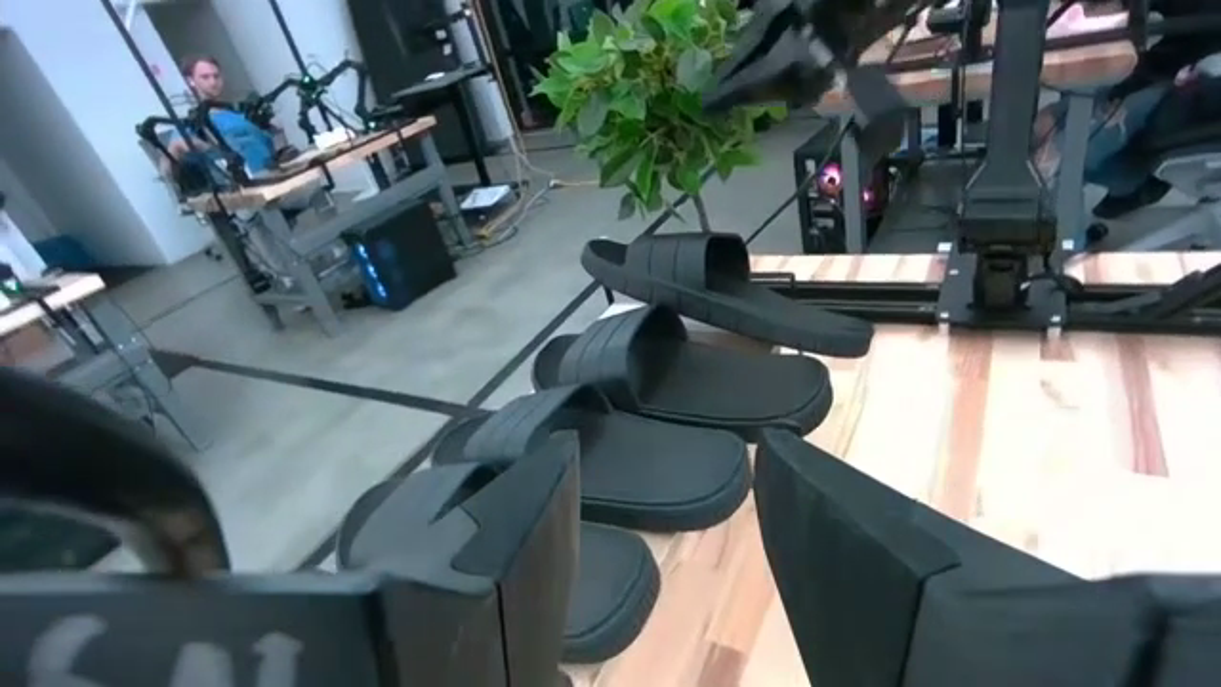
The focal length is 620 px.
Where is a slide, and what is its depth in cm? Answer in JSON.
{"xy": [680, 270], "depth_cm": 50.3}
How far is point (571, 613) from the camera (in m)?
0.314
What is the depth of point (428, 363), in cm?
284.1
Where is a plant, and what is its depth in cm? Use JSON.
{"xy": [624, 79], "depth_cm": 48.9}
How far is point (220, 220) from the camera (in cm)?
334.7
